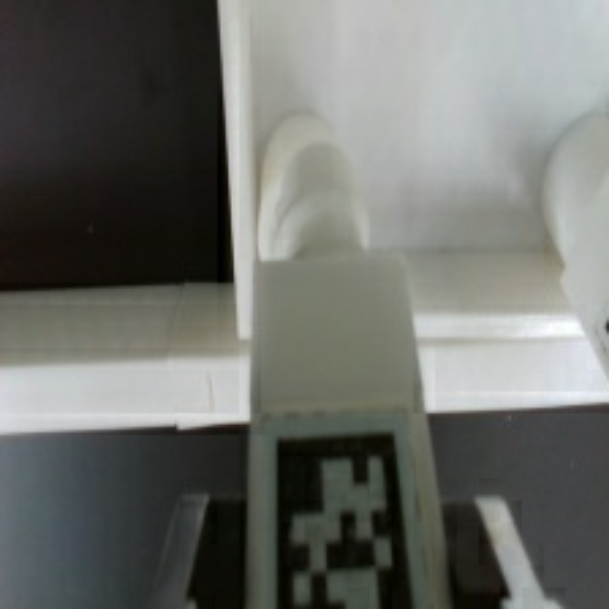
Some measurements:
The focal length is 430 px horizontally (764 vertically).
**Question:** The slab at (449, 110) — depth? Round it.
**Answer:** 17 cm.

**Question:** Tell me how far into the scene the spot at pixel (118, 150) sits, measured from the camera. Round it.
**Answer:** The camera is 17 cm from the spot at pixel (118, 150).

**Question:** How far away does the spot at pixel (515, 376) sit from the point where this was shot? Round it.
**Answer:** Looks like 18 cm.

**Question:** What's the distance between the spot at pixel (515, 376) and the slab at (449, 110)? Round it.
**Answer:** Close to 7 cm.

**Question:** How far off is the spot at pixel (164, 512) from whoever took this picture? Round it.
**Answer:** Somewhere near 24 cm.

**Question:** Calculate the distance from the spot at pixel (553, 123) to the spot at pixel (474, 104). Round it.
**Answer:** It comes to 3 cm.

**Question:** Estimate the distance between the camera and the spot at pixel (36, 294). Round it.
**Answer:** 19 cm or so.

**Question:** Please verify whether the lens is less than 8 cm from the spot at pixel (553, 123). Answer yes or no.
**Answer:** no

